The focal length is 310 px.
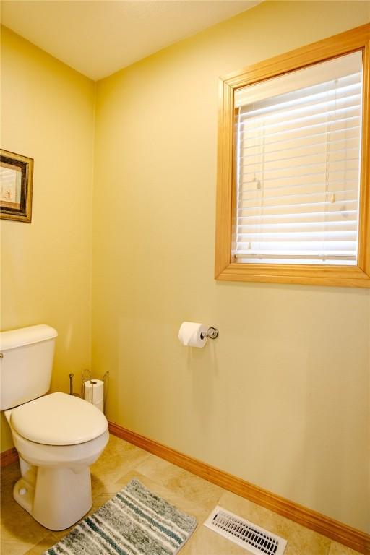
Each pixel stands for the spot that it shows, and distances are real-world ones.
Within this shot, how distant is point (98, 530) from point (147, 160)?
6.41ft

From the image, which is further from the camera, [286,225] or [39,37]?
[39,37]

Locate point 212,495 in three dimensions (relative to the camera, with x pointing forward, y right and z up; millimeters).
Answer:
(1629, 141, -1134)

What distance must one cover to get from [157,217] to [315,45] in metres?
1.12

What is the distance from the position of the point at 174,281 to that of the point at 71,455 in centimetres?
99

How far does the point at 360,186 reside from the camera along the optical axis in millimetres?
1311

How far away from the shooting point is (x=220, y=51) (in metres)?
1.65

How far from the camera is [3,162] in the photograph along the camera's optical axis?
5.71ft

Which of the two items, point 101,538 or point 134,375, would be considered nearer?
point 101,538

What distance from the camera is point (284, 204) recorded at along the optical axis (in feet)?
4.98

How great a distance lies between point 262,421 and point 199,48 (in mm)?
2010

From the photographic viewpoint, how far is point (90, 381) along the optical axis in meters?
2.11

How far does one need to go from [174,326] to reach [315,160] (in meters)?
1.14

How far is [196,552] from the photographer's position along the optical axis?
1.31 metres

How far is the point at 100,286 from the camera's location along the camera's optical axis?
2.23 m

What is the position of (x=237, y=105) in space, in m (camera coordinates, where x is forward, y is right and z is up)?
(1.62, 0.27, 0.89)

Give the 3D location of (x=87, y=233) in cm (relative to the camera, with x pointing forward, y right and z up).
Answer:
(225, -70, 32)

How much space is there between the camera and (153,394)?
1972 mm

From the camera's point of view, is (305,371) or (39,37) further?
(39,37)

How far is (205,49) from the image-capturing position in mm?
1699

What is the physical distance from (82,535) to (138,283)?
1.28 m
